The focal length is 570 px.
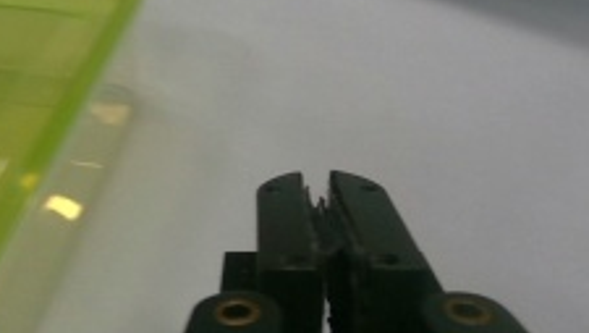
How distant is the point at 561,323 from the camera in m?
0.168

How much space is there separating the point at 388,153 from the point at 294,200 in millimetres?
114

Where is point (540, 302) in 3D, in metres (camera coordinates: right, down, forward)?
(0.074, 0.041, 0.172)

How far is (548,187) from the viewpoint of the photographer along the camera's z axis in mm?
197

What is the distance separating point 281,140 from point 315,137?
0.013 m

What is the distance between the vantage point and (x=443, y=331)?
65mm

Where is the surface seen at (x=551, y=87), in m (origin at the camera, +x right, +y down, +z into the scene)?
(0.098, -0.030, 0.224)

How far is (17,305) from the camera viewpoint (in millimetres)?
177

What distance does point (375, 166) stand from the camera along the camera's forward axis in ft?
0.671

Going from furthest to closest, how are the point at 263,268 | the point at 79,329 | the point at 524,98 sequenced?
the point at 524,98, the point at 79,329, the point at 263,268

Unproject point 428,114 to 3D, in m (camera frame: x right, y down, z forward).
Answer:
(0.050, -0.020, 0.219)

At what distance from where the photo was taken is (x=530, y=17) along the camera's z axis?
249mm

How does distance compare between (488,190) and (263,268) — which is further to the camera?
(488,190)

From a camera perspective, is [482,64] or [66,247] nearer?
[66,247]

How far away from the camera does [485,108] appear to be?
0.219m

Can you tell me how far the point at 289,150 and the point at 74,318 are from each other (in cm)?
9.3

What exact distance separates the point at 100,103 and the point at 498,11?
0.173 m

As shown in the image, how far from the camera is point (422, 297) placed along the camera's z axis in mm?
74

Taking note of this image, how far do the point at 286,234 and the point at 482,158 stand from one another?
0.136m

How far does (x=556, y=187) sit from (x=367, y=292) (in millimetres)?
146

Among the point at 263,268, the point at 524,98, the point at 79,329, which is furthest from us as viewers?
the point at 524,98

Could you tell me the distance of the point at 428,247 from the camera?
184 mm

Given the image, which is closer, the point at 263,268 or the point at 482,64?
the point at 263,268
